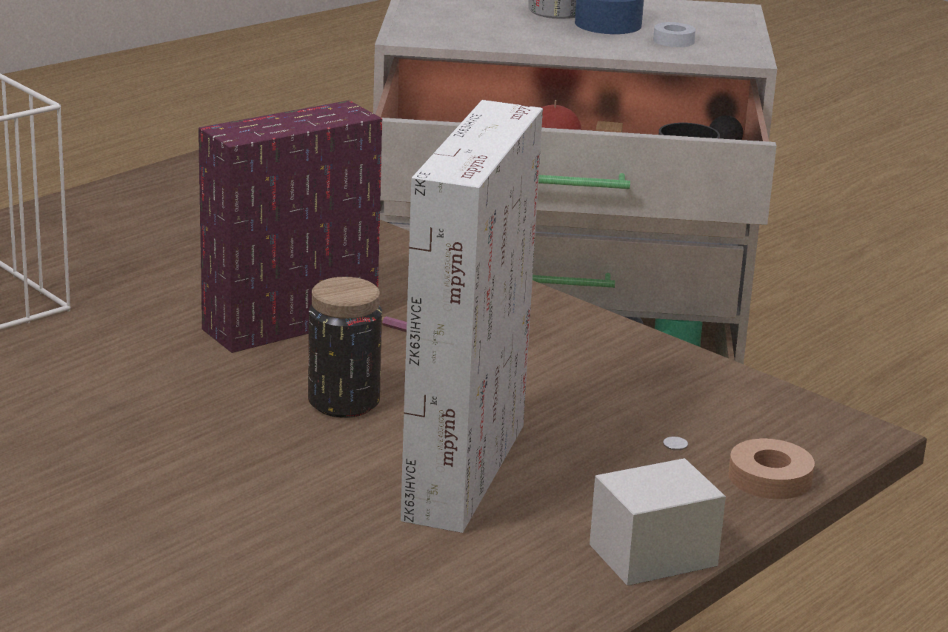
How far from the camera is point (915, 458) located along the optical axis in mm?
1750

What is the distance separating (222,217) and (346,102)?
17.8cm

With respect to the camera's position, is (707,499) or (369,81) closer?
(707,499)

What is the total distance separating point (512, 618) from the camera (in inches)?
57.63

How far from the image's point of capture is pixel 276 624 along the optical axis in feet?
4.736

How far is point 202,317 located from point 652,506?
1.881 feet

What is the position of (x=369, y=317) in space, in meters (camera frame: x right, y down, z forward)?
(-0.091, 0.002, 1.705)

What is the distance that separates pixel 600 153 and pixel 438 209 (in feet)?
3.432

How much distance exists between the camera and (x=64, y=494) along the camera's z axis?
1.598m

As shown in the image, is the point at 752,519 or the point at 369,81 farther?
the point at 369,81

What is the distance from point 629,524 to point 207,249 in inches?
21.78

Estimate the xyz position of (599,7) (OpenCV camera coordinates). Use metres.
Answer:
(0.180, -0.444, 2.799)

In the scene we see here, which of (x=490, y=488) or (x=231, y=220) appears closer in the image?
(x=490, y=488)

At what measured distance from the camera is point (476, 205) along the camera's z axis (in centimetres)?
144.9

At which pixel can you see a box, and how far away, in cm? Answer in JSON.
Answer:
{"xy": [657, 521], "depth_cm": 149.5}

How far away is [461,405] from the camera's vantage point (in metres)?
1.522

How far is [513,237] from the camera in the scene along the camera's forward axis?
5.184 ft

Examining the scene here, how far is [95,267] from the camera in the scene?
2010 mm
